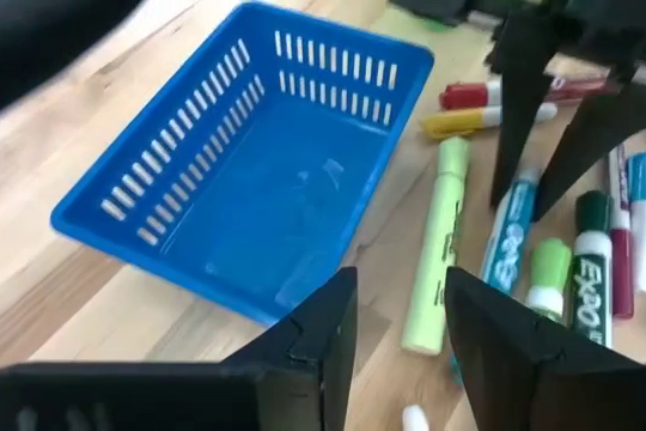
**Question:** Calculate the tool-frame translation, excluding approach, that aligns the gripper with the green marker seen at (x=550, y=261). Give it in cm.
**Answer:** Right by 7.8 centimeters / down by 2.7 centimeters

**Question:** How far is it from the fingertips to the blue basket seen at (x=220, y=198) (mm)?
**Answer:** 146 millimeters

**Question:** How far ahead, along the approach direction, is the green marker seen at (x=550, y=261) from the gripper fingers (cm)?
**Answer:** 7.2 centimeters

